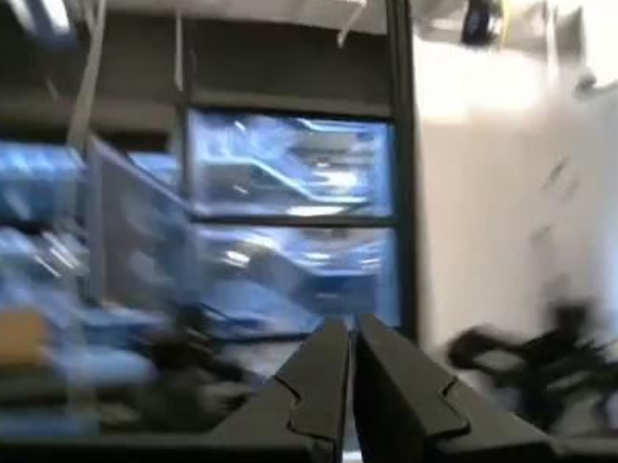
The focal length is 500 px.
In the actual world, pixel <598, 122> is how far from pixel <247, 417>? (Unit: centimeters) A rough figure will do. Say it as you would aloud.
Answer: three hundred fifty-one centimetres
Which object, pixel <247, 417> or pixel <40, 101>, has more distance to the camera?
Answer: pixel <40, 101>
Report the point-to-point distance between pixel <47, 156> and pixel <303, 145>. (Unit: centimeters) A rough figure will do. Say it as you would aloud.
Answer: one hundred sixty-five centimetres
